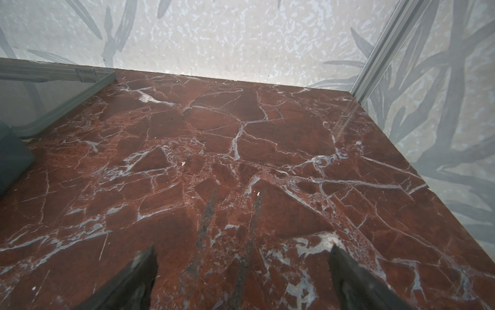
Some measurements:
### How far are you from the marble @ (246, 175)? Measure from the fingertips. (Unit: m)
Approximately 0.134 metres.

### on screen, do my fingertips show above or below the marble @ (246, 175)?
Below.

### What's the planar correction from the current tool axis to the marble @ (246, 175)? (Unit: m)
0.009 metres right, 0.034 metres down.

